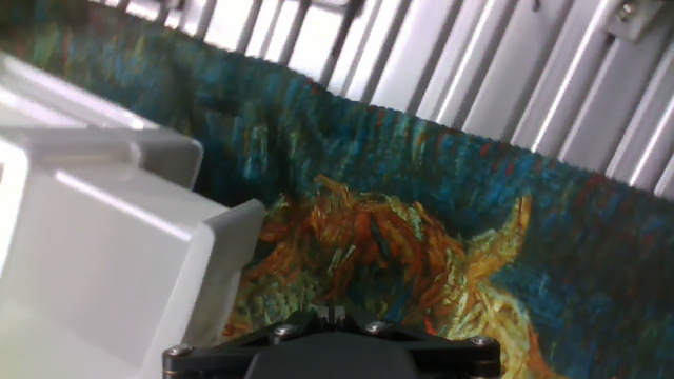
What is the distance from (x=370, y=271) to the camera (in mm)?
416

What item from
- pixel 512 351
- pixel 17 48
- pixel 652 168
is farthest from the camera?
pixel 17 48

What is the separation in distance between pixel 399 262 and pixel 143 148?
226mm

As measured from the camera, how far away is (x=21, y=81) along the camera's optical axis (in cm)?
44.8

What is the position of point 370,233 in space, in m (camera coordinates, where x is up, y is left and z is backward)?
(-0.042, -0.026, -0.413)

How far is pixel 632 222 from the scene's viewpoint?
0.378 meters

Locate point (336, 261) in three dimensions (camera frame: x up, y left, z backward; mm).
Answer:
(-67, 3, -416)

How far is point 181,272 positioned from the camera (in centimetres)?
24.6

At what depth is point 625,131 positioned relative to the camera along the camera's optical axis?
0.374 m

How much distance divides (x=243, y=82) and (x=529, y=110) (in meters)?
0.240

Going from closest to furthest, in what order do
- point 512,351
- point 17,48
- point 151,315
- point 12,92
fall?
point 151,315, point 12,92, point 512,351, point 17,48

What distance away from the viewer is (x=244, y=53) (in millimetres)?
416

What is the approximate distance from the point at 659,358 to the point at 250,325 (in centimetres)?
34.5

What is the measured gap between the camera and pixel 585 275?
0.387 meters

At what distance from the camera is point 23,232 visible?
0.267m

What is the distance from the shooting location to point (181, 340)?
251 mm

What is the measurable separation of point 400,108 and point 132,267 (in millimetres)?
242

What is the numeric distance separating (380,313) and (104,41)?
350 millimetres

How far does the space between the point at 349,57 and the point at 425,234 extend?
164 mm

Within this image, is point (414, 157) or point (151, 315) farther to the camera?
point (414, 157)

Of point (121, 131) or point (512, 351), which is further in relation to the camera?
point (512, 351)

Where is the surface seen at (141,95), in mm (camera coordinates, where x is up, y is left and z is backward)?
(82, 181, -436)
